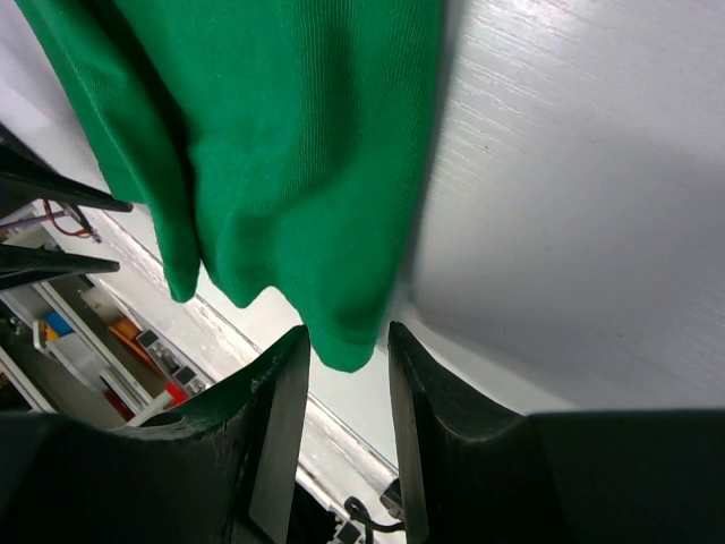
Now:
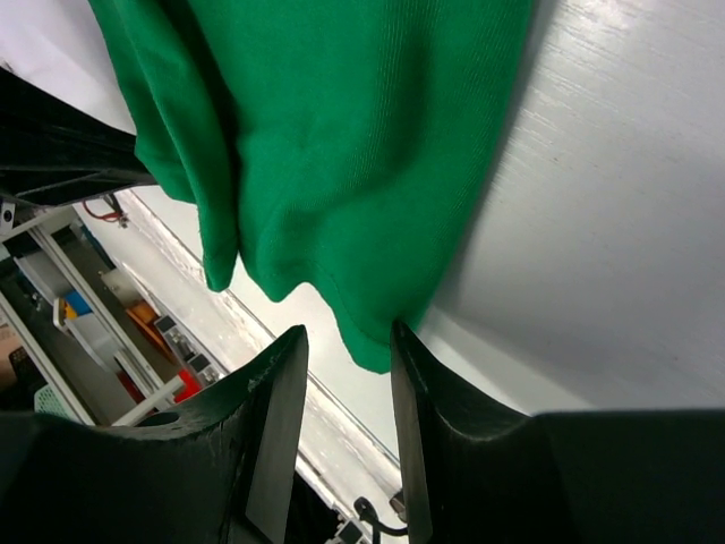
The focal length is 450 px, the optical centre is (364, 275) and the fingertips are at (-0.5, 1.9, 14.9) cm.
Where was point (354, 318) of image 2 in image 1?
[318, 319]
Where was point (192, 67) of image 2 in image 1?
[131, 77]
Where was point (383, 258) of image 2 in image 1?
[337, 259]
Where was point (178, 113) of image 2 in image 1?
[122, 125]
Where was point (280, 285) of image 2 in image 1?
[243, 290]
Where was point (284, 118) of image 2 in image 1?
[228, 123]
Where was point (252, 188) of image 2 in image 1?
[205, 196]
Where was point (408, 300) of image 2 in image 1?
[366, 299]
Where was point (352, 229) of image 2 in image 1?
[307, 230]
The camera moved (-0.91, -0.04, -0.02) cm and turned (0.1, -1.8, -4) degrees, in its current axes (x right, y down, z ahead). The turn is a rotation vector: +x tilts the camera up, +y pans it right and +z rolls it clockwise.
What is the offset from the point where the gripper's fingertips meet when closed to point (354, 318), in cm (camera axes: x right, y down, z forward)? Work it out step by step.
Same point in image 1: (318, 319)
Lens distortion: small
Corrected for the turn = (318, 319) rotated by (-0.1, 1.8, 4) degrees = (329, 317)
Parallax in x = 329 - 354 = -25 px
Pixels from centre = 329 - 364 = -35 px
Depth = (focal length · move right - pixels from centre · move ahead) / parallax = (450 · (-0.91) - (-35) · (-0.02)) / (-25) = (-409.5 - 0.7) / (-25) = -410.2 / (-25) = 16.4 cm
Right of the camera = (x - centre x) · depth / focal length = (354 - 364) · 16.4 / 450 = -0.4 cm
Down from the camera = (y - centre y) · depth / focal length = (318 - 275) · 16.4 / 450 = 1.6 cm
From the fingertips = (right, down, depth) - fingertips = (-0.4, 1.6, 16.4) - (-0.5, 1.9, 14.9) = (0.1, -0.3, 1.5) cm
Between the fingers? maybe
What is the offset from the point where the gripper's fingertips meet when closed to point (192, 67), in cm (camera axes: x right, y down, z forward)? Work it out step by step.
Same point in image 1: (131, 77)
Lens distortion: small
Corrected for the turn = (131, 77) rotated by (-0.1, 1.8, 4) degrees = (163, 66)
Parallax in x = 163 - 192 = -29 px
Pixels from centre = 163 - 364 = -201 px
Depth = (focal length · move right - pixels from centre · move ahead) / parallax = (450 · (-0.91) - (-201) · (-0.02)) / (-29) = (-409.5 - 4.02) / (-29) = -413.52 / (-29) = 14.3 cm
Right of the camera ≈ -5.6 cm
Down from the camera ≈ -6.7 cm
From the fingertips = (right, down, depth) - fingertips = (-5.6, -6.7, 14.3) - (-0.5, 1.9, 14.9) = (-5.1, -8.6, -0.6) cm
Between the fingers? no
